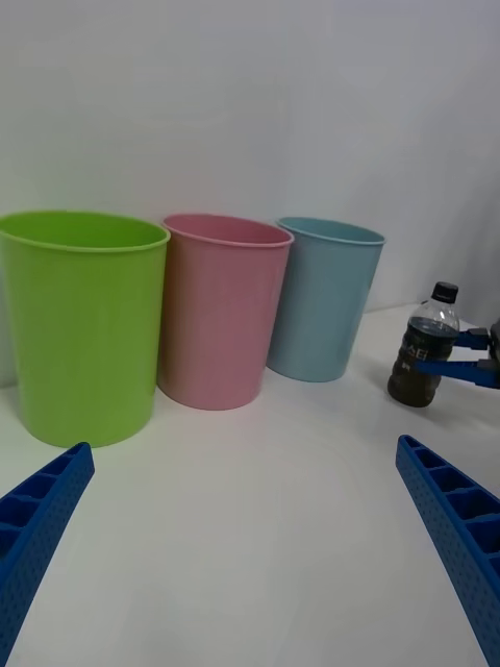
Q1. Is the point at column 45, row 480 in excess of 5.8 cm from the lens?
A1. yes

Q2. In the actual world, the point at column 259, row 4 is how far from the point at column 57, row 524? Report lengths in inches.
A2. 24.3 in

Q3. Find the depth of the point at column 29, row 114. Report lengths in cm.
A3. 41.6 cm

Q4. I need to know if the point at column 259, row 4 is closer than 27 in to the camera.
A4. yes

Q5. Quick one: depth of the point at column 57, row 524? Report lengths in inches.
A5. 4.6 in

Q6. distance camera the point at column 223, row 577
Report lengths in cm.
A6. 31.6 cm

